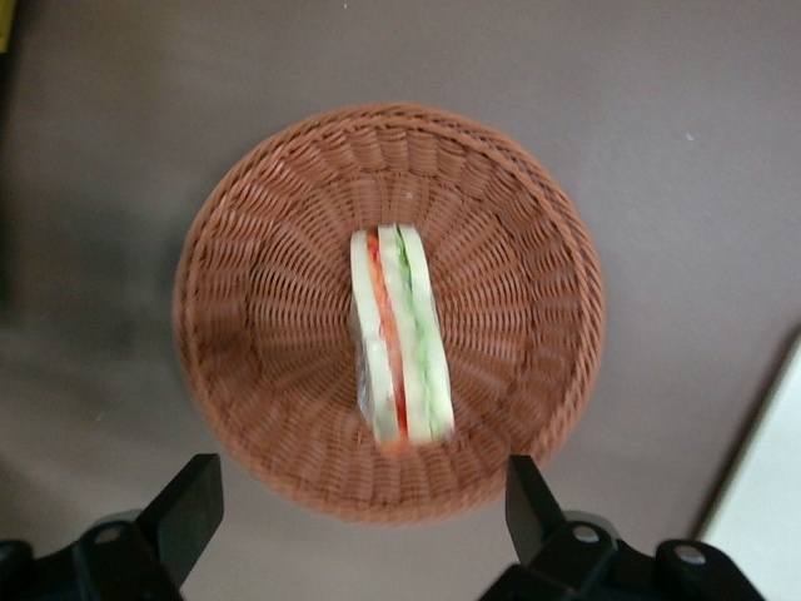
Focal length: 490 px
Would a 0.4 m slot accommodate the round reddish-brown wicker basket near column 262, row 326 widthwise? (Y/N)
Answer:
Y
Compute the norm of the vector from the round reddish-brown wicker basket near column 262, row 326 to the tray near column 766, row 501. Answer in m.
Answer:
0.436
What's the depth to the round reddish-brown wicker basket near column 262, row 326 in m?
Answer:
0.375
